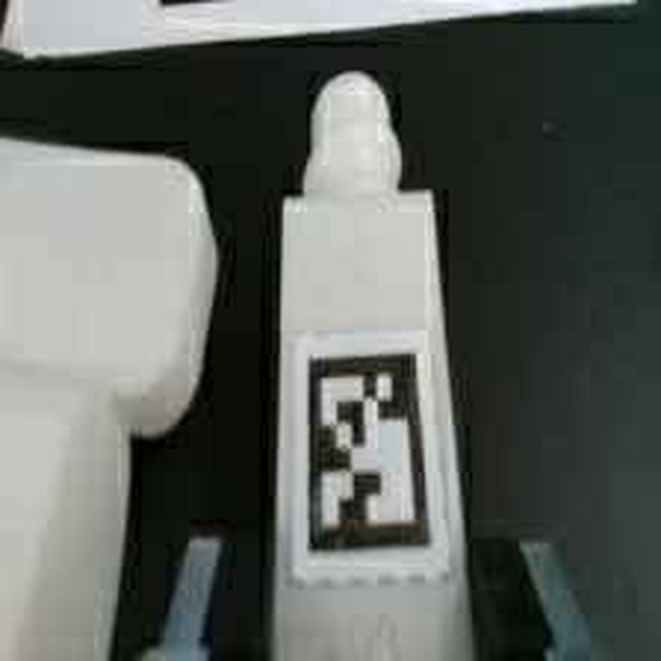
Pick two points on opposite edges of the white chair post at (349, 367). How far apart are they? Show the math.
Physical size ≈ 2.7 cm
Edges: (281, 367), (444, 367)
Size in the image = 444 − 281 = 163 px
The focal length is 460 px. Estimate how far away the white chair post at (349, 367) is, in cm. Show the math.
Depth = focal length × physical size ÷ size in the image = 460 × 2.7 ÷ 163 = 7.6 cm
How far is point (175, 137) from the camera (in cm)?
14.0
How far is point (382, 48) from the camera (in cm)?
15.0
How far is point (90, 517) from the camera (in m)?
0.086
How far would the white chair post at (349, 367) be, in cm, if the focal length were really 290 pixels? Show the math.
Depth = focal length × physical size ÷ size in the image = 290 × 2.7 ÷ 163 = 4.8 cm
